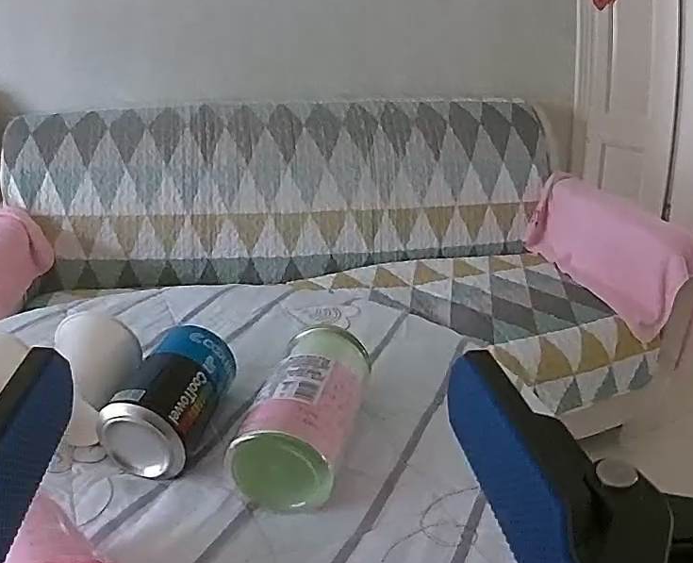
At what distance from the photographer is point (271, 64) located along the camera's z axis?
1.52 m

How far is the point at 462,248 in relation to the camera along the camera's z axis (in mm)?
1614

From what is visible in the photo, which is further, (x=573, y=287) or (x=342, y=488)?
(x=573, y=287)

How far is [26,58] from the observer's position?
1.33 meters

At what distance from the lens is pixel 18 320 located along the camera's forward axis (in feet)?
1.68

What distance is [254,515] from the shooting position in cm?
32.9

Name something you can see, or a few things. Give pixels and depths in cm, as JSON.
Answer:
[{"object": "doorway", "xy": [636, 52], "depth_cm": 236.9}, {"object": "sofa", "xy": [269, 184], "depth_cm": 144.8}]

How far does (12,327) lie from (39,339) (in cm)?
4.2

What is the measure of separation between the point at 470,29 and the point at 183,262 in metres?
1.10

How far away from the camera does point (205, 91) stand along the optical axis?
1.50 m

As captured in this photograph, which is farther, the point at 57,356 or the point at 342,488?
the point at 342,488

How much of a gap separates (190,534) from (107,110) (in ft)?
4.54

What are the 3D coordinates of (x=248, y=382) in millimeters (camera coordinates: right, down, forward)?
(-76, 81, 457)

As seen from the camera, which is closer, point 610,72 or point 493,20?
point 493,20

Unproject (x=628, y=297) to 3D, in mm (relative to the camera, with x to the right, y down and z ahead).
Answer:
(680, 55, 1285)

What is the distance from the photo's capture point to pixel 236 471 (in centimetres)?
32.8

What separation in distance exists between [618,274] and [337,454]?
3.990 ft

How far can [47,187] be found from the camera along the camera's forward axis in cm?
129.3
